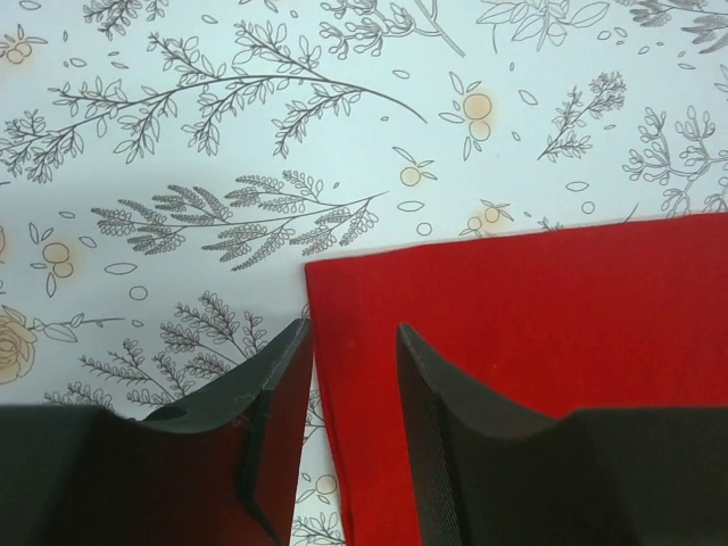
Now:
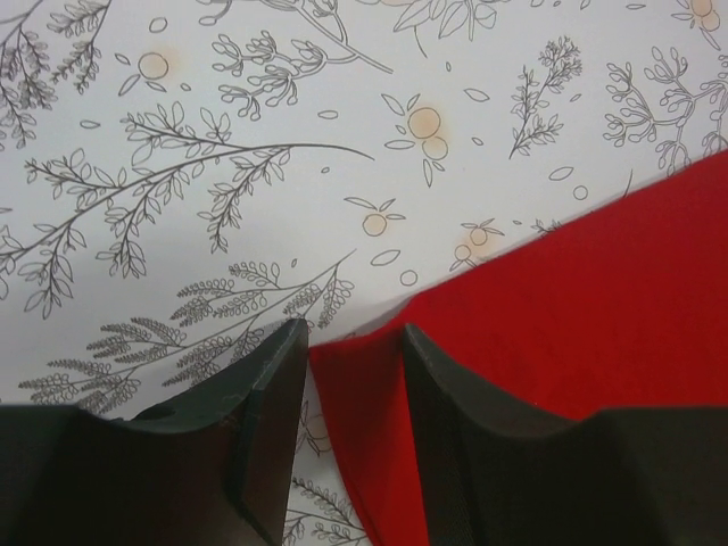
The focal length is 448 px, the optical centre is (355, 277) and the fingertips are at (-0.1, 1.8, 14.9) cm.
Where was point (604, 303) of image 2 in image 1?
[578, 305]
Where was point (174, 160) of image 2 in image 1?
[266, 71]
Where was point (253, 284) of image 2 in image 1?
[298, 191]
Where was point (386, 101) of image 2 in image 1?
[451, 79]
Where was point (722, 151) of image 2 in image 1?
[720, 213]
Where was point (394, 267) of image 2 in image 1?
[415, 216]
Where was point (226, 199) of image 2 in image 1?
[298, 116]
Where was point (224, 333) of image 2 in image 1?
[263, 223]
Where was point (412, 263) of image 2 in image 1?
[431, 218]
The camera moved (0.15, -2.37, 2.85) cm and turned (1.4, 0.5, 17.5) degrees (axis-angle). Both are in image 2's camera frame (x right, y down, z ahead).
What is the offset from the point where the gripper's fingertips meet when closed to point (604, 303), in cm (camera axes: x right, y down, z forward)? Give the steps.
In image 1: (578, 305)
Lens distortion: small
With the camera's turn undone = (578, 305) rotated by (-1.4, -0.5, -17.5) degrees = (573, 248)
Disparity in y = 248 - 303 = -55 px
Pixels from centre = 248 - 277 = -29 px
Depth = (focal length * move down - pixels from centre * move ahead) / disparity = (448 * (-2.37) - (-29) * 2.85) / (-55) = (-1061.76 - (-82.65)) / (-55) = -979.11 / (-55) = 17.8 cm
Right of the camera = (x - centre x) * depth / focal length = (604 - 355) * 17.8 / 448 = 9.9 cm
Down from the camera = (y - centre y) * depth / focal length = (303 - 277) * 17.8 / 448 = 1.0 cm
From the fingertips = (right, down, depth) - fingertips = (9.9, 1.0, 17.8) - (-0.1, 1.8, 14.9) = (10.0, -0.8, 2.9) cm
Between the fingers? no
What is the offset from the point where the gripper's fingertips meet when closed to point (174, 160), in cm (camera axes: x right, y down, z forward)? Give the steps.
In image 1: (266, 71)
Lens distortion: small
With the camera's turn undone = (266, 71) rotated by (-1.4, -0.5, -17.5) degrees = (207, 120)
Disparity in y = 120 - 160 = -40 px
Pixels from centre = 120 - 277 = -157 px
Depth = (focal length * move down - pixels from centre * move ahead) / disparity = (448 * (-2.37) - (-157) * 2.85) / (-40) = (-1061.76 - (-447.45)) / (-40) = -614.31 / (-40) = 15.4 cm
Right of the camera = (x - centre x) * depth / focal length = (174 - 355) * 15.4 / 448 = -6.2 cm
Down from the camera = (y - centre y) * depth / focal length = (160 - 277) * 15.4 / 448 = -4.0 cm
From the fingertips = (right, down, depth) - fingertips = (-6.2, -4.0, 15.4) - (-0.1, 1.8, 14.9) = (-6.1, -5.8, 0.5) cm
Between the fingers? no
